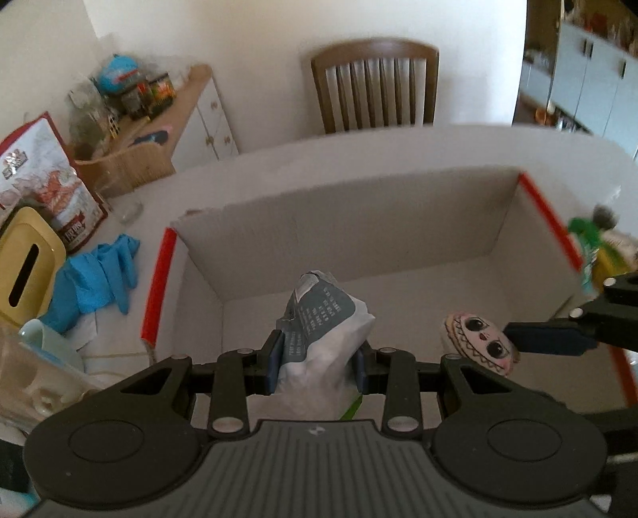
Operator: Which is farther from the spot the photo was taken from, the spot at <136, 48> or the spot at <324, 387>?
Robot: the spot at <136, 48>
Operator: Let me know the depth of the spot at <531, 374>. Roughly is fine.
Robot: about 7 inches
Operator: Which of these is closer to the viewer: the spot at <369, 400> or the spot at <328, 70>?
Robot: the spot at <369, 400>
Operator: Range to the spot at <440, 349>? Roughly is fine.
Robot: about 9 inches
Operator: Need depth of the spot at <560, 344> from the camera. Roughly is fine.
Robot: about 4 inches
